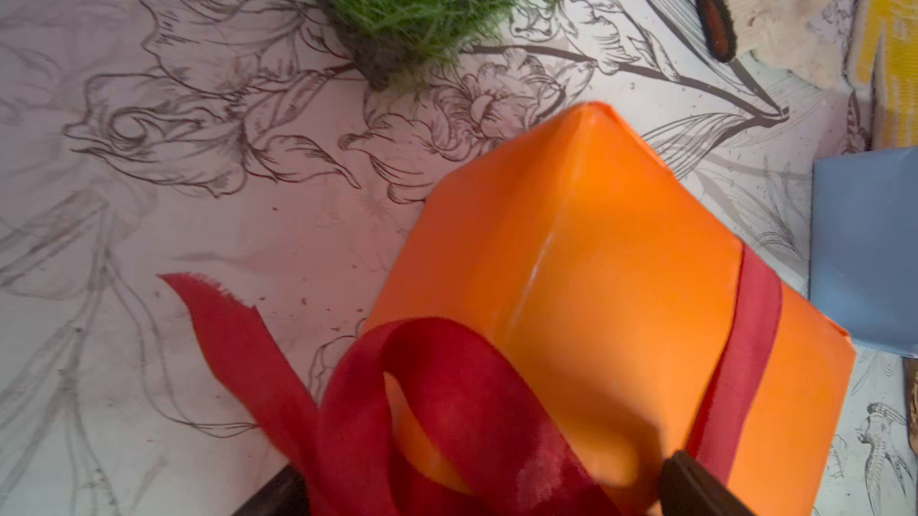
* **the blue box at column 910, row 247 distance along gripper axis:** 0.175 m.
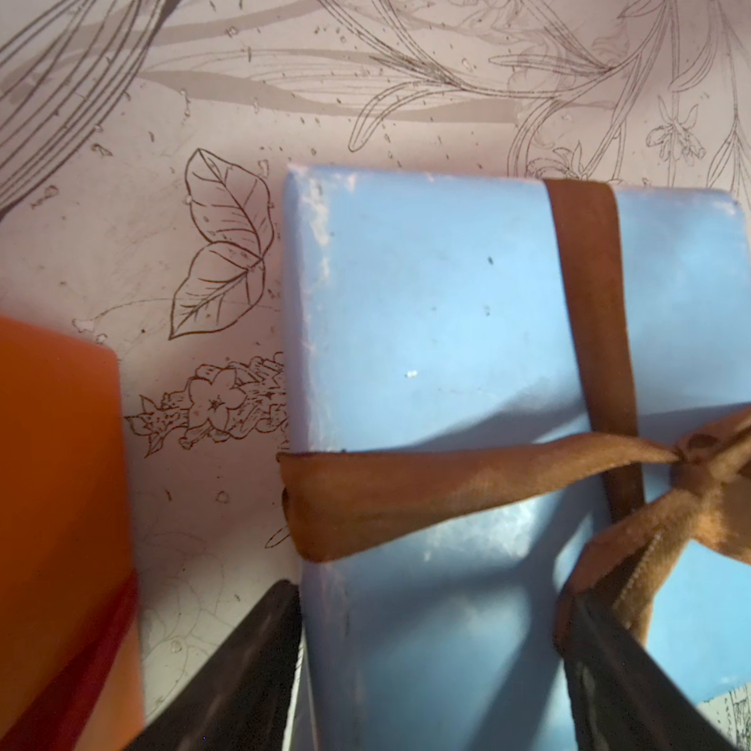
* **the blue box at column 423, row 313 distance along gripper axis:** 0.025 m.
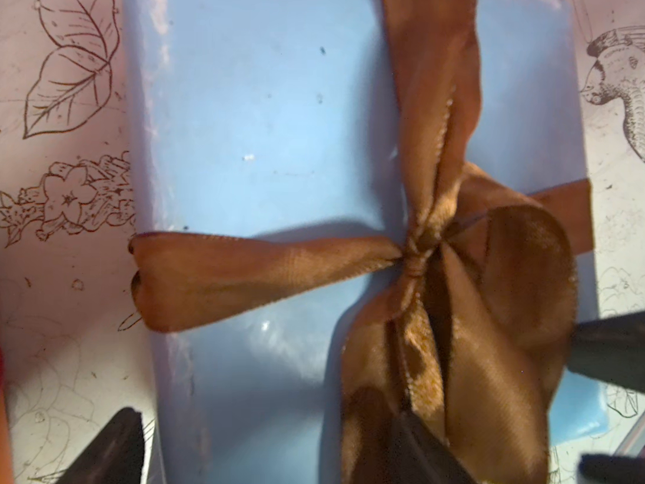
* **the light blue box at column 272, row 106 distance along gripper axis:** 0.031 m.
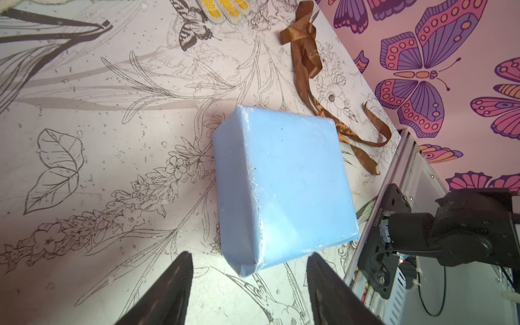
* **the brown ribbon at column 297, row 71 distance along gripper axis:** 0.301 m.
